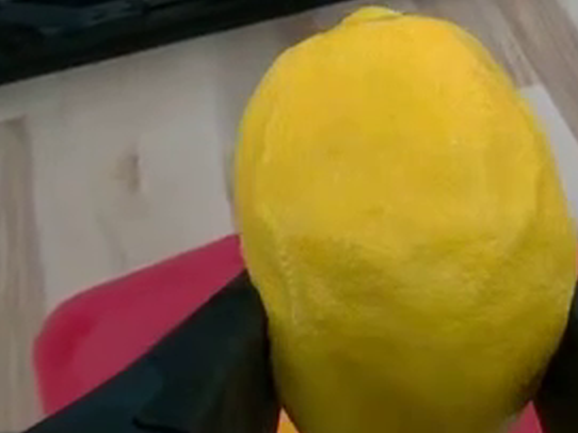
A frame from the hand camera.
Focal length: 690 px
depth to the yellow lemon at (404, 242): 7.7 centimetres
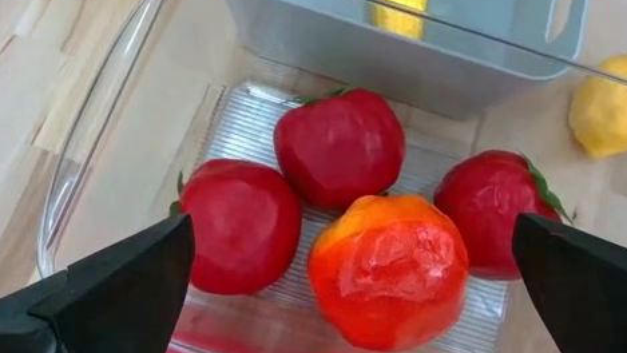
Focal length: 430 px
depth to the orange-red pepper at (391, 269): 18.4 centimetres
